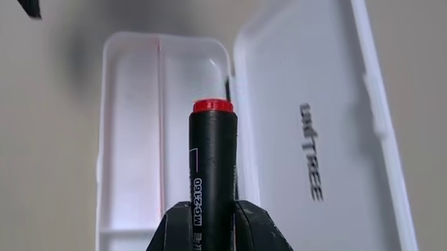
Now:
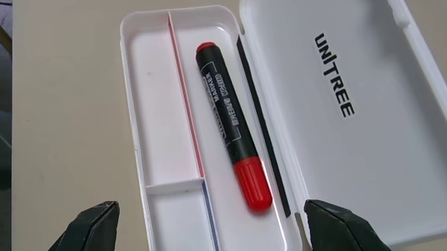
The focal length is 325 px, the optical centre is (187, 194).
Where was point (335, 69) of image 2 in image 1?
[313, 146]
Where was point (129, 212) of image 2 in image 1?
[80, 250]
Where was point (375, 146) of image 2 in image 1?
[335, 241]
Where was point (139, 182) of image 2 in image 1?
[96, 222]
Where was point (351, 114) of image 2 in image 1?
[319, 200]
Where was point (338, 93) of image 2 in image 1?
[311, 173]
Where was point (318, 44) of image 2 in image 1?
[302, 114]
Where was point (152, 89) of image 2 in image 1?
[127, 119]
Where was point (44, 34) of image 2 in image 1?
[22, 36]
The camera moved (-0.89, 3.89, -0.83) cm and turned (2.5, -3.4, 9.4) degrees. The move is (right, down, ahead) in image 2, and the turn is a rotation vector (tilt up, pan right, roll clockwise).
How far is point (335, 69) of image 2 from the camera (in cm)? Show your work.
In image 1: (313, 146)
Lens distortion: small
Corrected for the turn = (313, 146) rotated by (-2.5, 3.4, -9.4) degrees = (326, 138)
Disparity in y = 138 - 69 = 69 px
Pixels from centre = 138 - 194 = -56 px
Depth = (focal length × move down - pixels from centre × move ahead) / disparity = (325 × 3.89 - (-56) × (-0.83)) / 69 = (1264.25 - 46.48) / 69 = 1217.77 / 69 = 17.6 cm
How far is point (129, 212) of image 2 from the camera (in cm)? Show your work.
In image 1: (80, 250)
Lens distortion: small
Corrected for the turn = (80, 250) rotated by (-2.5, 3.4, -9.4) degrees = (112, 279)
Disparity in y = 279 - 212 = 67 px
Pixels from centre = 279 - 194 = 85 px
Depth = (focal length × move down - pixels from centre × move ahead) / disparity = (325 × 3.89 - 85 × (-0.83)) / 67 = (1264.25 - (-70.55)) / 67 = 1334.8 / 67 = 19.9 cm
